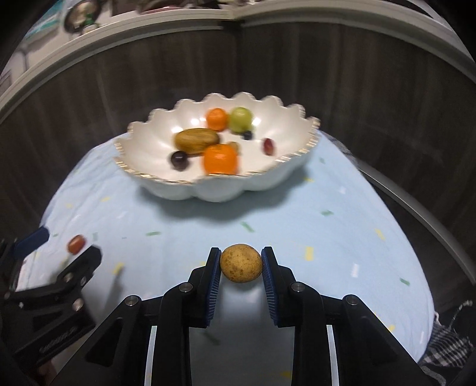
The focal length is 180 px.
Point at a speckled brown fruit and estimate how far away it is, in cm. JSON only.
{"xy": [241, 263], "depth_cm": 10.3}
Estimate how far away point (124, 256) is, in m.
0.161
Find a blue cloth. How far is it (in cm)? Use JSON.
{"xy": [342, 226], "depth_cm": 17.7}
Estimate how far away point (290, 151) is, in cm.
24.4
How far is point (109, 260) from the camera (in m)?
0.156
